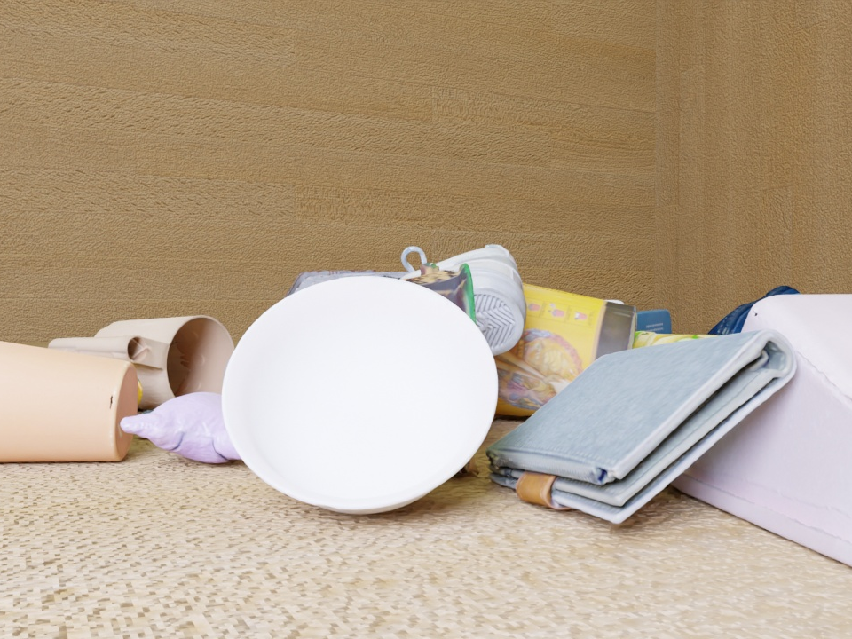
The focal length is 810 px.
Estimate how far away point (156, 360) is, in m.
0.65
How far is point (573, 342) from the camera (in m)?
0.58
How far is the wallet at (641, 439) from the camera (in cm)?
36.9
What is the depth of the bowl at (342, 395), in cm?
37.3
